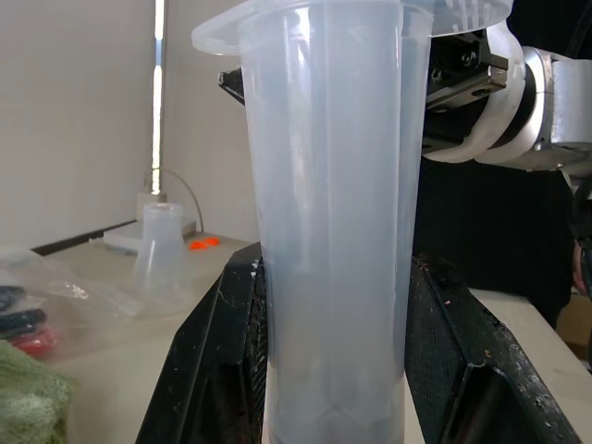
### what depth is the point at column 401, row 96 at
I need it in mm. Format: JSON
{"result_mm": 68}

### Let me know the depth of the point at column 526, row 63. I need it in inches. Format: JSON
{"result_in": 7.1}

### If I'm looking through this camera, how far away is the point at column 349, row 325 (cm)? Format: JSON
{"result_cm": 7.6}

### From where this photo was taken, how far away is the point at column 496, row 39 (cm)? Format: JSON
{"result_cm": 16.0}

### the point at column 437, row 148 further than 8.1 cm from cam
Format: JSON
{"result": true}

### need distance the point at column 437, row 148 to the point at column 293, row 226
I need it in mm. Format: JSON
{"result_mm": 122}

